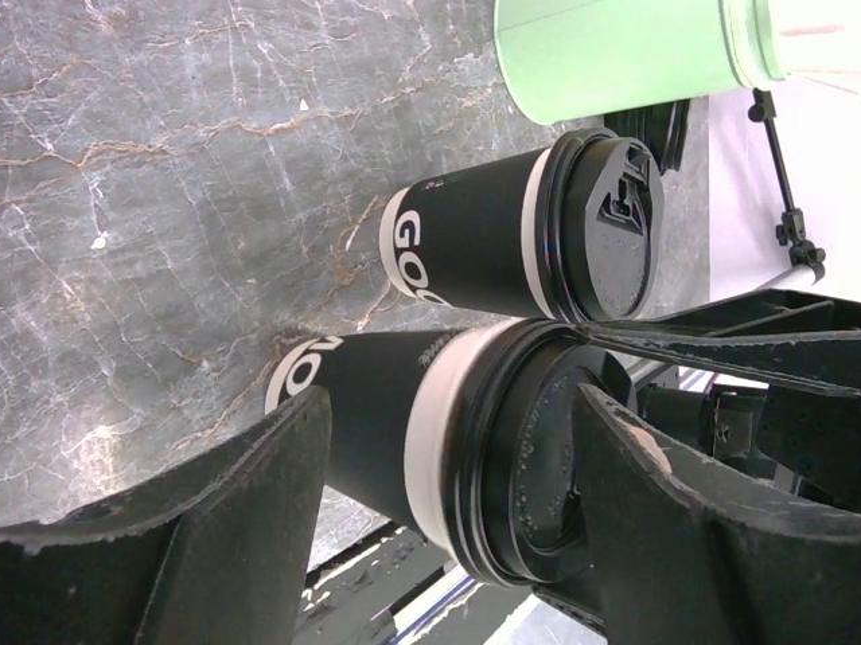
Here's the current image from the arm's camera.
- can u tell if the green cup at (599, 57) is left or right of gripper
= right
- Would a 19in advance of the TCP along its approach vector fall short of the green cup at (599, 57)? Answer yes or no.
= No.
